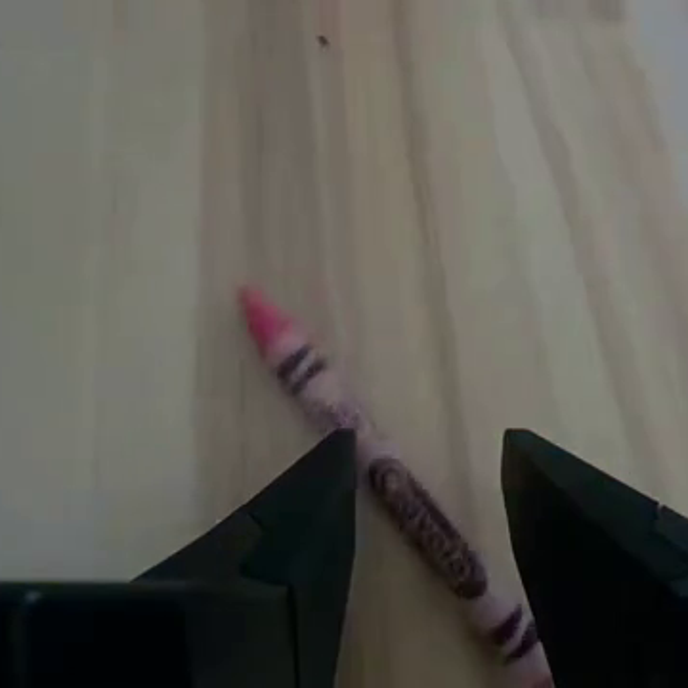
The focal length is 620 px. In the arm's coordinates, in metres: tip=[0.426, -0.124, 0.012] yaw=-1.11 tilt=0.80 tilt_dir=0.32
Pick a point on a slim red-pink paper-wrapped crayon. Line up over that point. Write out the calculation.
Slim red-pink paper-wrapped crayon: at (373, 469)
Going straight down, the gripper lands at: (420, 468)
Gap right in the picture ≈ -0.009 m
Gap up in the picture ≈ -0.001 m
Picture right, in the arm's axes = (cos(yaw), sin(yaw)) = (cos(-1.11), sin(-1.11)) = (0.445, -0.896)
Picture up, in the arm's axes = (-sin(yaw), cos(yaw)) = (0.896, 0.445)
Move = gap right · picture right + gap up · picture up = -0.009 · (0.445, -0.896) + (-0.001) · (0.896, 0.445) = (-0.005, 0.008) m
New position = tip + move = (0.426, -0.124) + (-0.005, 0.008) = (0.421, -0.116) m
Length of the move = √((-0.005)² + 0.008²) = 0.009 m
Lined up to begin with (within 0.02 m)? 0.009 < 0.02, so yes
